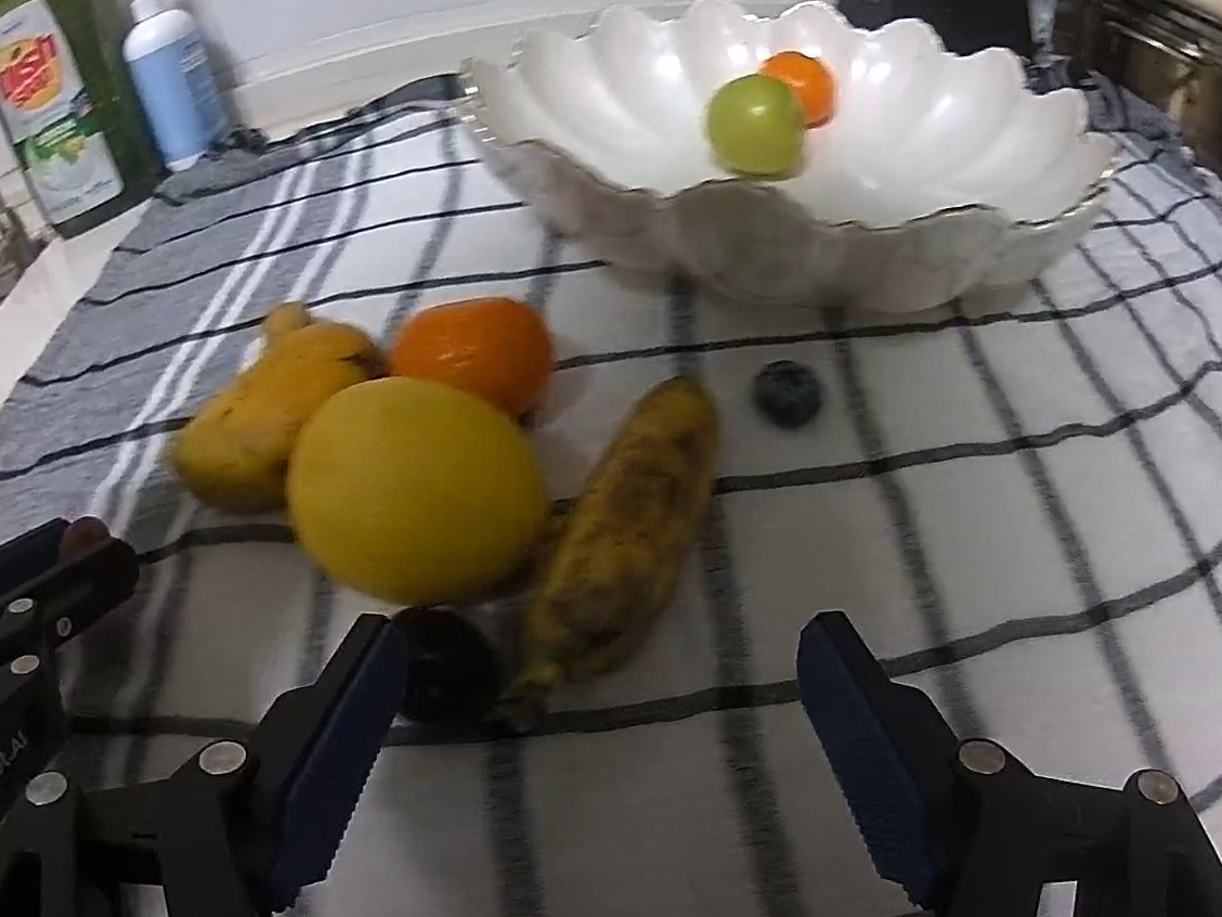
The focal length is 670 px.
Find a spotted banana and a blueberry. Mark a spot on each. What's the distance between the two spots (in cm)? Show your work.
Spotted banana: at (624, 533), depth: about 14.7 cm
Blueberry: at (789, 392), depth: about 18.9 cm
Gap across the image: about 6.1 cm
Depth gap = 18.9 - 14.7 = 4.2 cm
Straight-line distance = sqrt(gap across the image^2 + depth gap^2) = sqrt(6.1^2 + 4.2^2) = 7.4 cm
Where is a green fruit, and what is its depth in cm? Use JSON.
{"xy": [756, 124], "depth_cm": 26.6}
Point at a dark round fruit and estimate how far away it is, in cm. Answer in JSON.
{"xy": [447, 663], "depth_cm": 13.4}
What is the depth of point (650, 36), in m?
0.336
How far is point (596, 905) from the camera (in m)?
0.113
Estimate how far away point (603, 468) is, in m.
0.162
